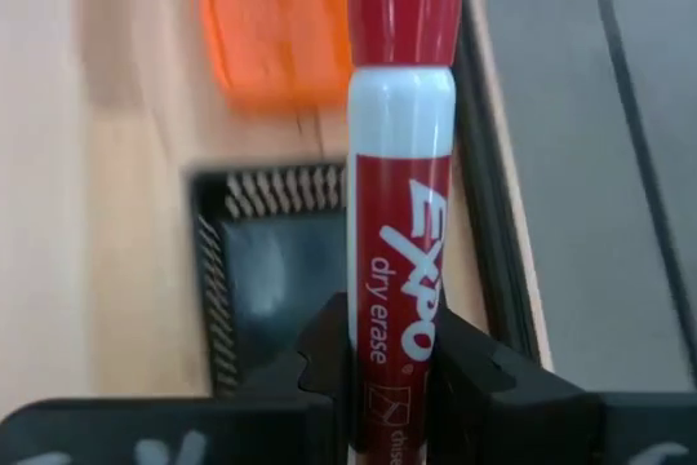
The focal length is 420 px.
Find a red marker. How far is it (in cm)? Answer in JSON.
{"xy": [403, 30], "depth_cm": 5.8}
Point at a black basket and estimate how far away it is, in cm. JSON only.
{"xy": [267, 212], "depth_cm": 22.3}
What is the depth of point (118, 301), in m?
0.211
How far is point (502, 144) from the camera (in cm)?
28.3
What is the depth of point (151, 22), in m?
0.240
